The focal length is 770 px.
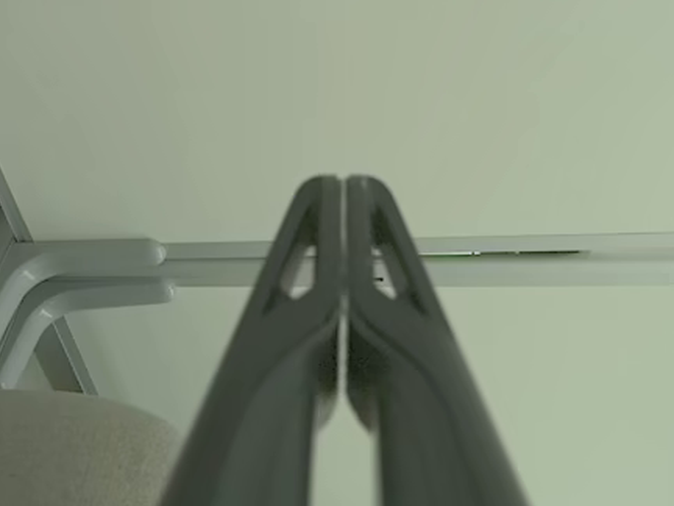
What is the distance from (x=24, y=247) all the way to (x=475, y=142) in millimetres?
514

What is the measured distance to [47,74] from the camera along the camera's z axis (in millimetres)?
709

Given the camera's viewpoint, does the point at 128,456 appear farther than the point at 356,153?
No

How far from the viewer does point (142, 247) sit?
2.856ft

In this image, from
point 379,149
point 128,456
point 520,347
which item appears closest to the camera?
point 128,456

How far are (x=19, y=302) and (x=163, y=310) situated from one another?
16.9cm

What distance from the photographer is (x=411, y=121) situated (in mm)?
742

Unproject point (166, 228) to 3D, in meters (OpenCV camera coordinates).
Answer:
(-0.189, -0.027, 0.858)

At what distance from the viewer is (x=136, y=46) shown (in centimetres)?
68.6

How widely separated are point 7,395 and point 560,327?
23.84 inches

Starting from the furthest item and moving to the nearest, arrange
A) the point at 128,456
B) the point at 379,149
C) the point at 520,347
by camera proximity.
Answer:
the point at 520,347 > the point at 379,149 > the point at 128,456

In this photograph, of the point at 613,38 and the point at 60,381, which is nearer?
the point at 613,38

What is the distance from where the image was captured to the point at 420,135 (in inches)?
29.66

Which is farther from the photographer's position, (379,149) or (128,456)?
(379,149)

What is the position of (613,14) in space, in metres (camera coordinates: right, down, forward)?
(0.241, -0.206, 0.651)

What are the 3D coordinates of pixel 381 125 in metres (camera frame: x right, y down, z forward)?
(0.045, -0.124, 0.746)

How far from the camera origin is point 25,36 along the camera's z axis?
681 mm

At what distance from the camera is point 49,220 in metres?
0.852

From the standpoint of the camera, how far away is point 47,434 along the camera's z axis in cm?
65.0

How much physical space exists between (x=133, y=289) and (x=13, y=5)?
362mm

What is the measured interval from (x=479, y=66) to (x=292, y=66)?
0.564 ft

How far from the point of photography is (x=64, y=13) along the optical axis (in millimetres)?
662

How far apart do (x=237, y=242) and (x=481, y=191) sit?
275 mm
